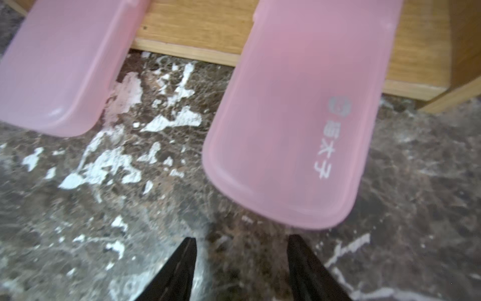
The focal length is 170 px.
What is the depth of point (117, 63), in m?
0.122
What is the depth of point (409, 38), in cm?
10.7
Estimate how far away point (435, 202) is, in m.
0.102
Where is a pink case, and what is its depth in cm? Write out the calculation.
Position in the image: (338, 41)
Edge pixels: (228, 85), (374, 119)
Size in the image = sqrt((374 - 228)^2 + (119 - 85)^2) = 150 px
True size ≈ 7.5 cm
Distance from the camera = focal length * true size / size in the image = 170 * 7.5 / 150 = 8.5 cm
